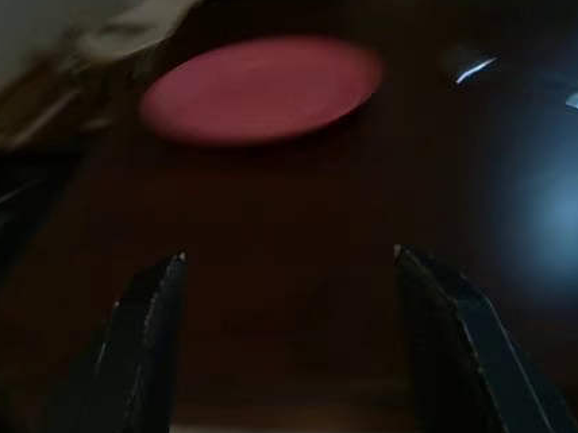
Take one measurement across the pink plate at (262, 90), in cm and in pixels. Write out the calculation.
Real span ≈ 22.8 cm
Edges: (141, 112), (382, 70)
Span in the image = sqrt((382 - 141)^2 + (112 - 70)^2) = 245 px
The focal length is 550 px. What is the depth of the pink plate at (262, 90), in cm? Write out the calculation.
Distance from the camera = focal length * real span / span in the image = 550 * 22.8 / 245 = 51.2 cm
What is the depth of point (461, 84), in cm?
46.2
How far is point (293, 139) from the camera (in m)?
0.424
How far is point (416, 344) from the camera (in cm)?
9.7
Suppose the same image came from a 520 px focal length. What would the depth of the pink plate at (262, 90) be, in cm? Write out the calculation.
Distance from the camera = focal length * real span / span in the image = 520 * 22.8 / 245 = 48.4 cm
